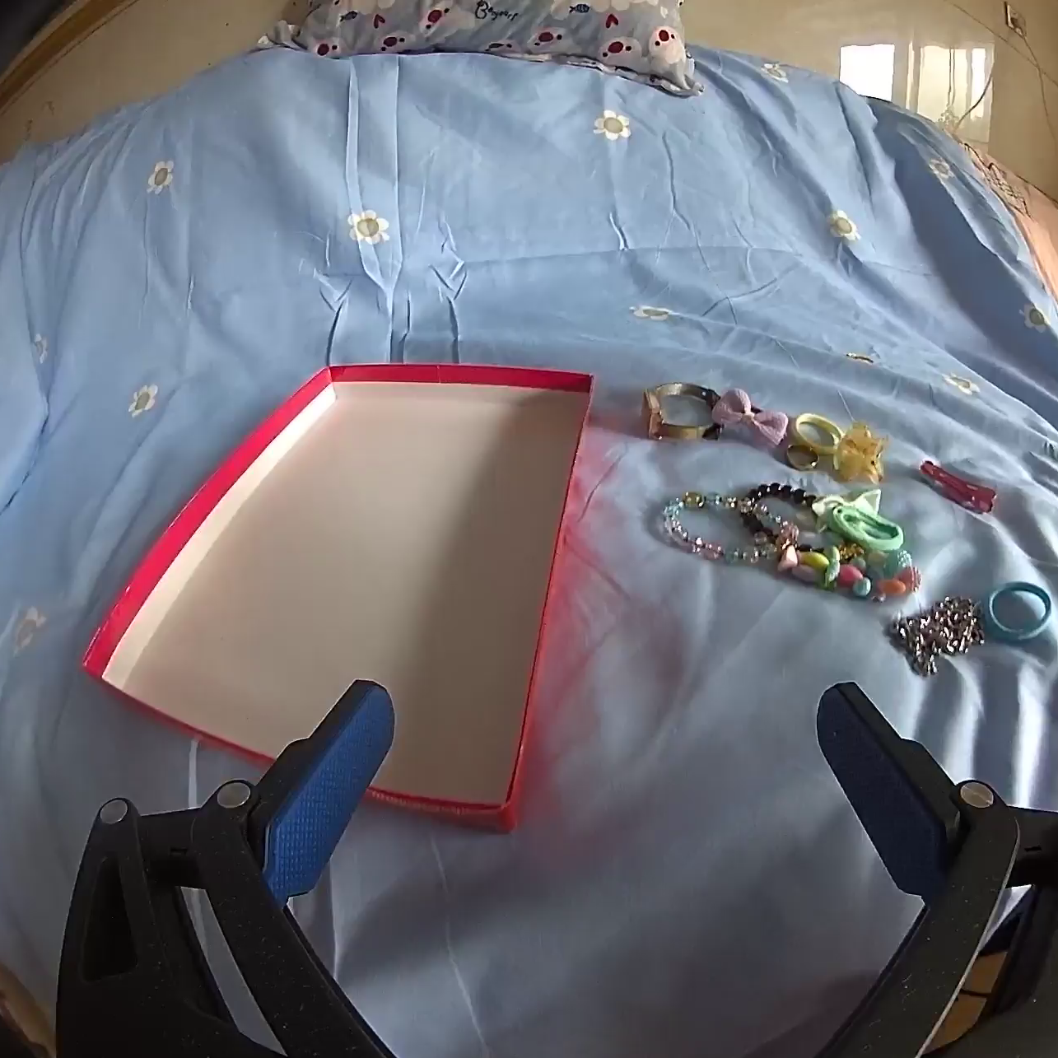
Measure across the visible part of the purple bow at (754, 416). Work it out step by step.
Physical size ≈ 4.9 cm
Edges: (717, 401), (787, 429)
Size in pixels = √((787 − 717)² + (429 − 401)²) = 75 px
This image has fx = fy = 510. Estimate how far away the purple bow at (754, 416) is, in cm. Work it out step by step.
Distance from the camera = focal length × physical size / size in pixels = 510 × 4.9 / 75 = 33.3 cm
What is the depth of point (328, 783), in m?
0.073
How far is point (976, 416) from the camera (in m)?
0.346
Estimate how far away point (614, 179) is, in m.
0.498
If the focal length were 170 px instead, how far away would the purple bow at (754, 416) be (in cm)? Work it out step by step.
Distance from the camera = focal length × physical size / size in pixels = 170 × 4.9 / 75 = 11.1 cm
